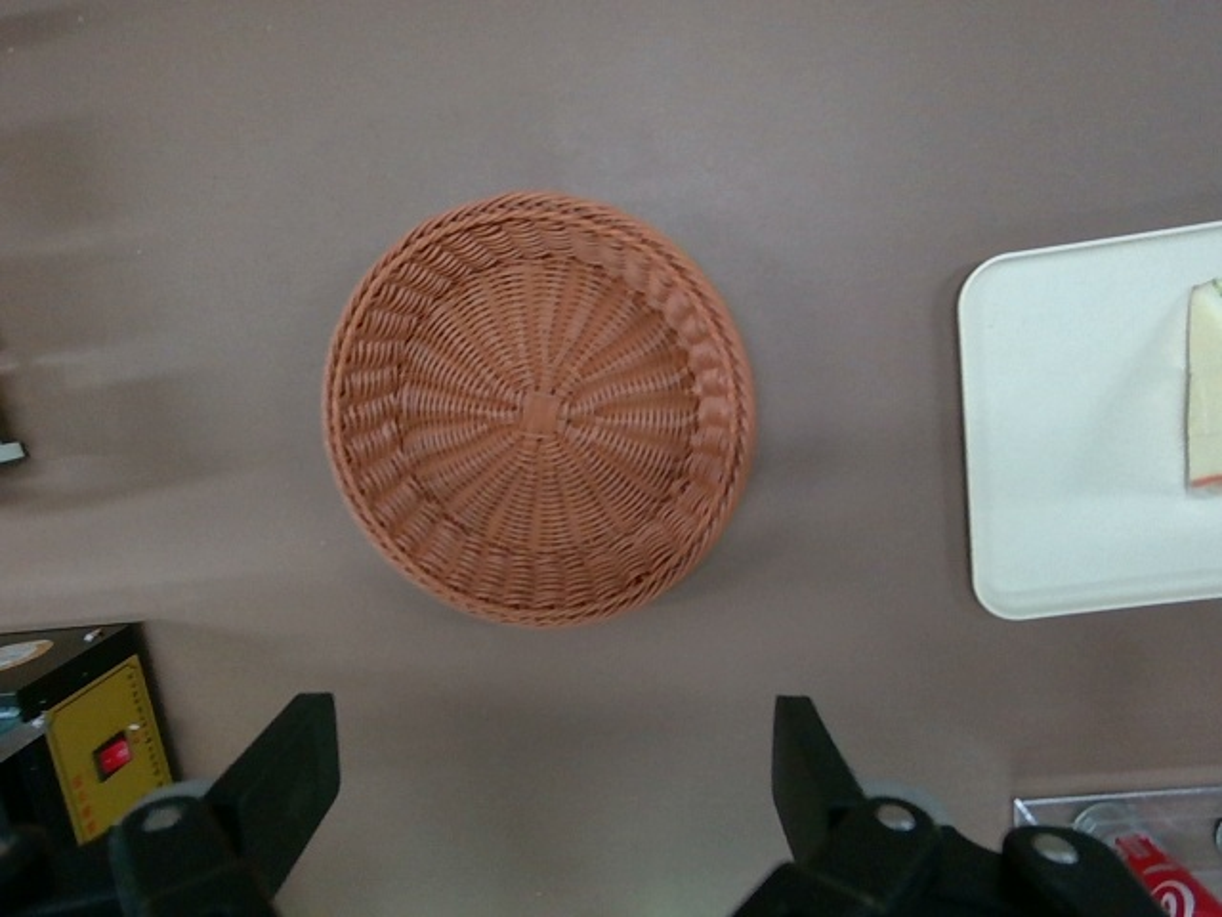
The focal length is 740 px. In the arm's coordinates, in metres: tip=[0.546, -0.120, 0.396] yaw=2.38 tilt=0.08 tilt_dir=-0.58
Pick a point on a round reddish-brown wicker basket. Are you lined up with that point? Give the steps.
Round reddish-brown wicker basket: pixel (541, 402)
Going straight down, the gripper lands at: (638, 446)
Error right in the picture: about -0.071 m
Error up in the picture: about 0.032 m
Picture right, in the arm's axes = (cos(yaw), sin(yaw)) = (cos(2.38), sin(2.38)) = (-0.724, 0.690)
Picture up, in the arm's axes = (-sin(yaw), cos(yaw)) = (-0.690, -0.724)
Move = error right * picture right + error up * picture up = -0.071 * (-0.724, 0.690) + 0.032 * (-0.690, -0.724) = (0.029, -0.072) m
New position = tip + move = (0.546, -0.120) + (0.029, -0.072) = (0.575, -0.192) m
Length of the move = sqrt(0.029^2 + (-0.072)^2) = 0.078 m
Lined up (within 0.02 m)? 0.078 >= 0.02, so no
